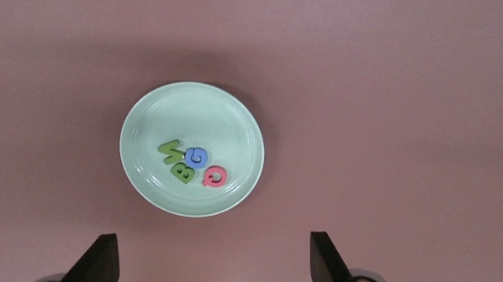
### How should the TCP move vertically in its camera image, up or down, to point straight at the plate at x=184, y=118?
up

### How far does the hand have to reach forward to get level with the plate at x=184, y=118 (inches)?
11.6 inches

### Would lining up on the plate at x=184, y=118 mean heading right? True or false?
false

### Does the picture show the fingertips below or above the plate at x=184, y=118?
below

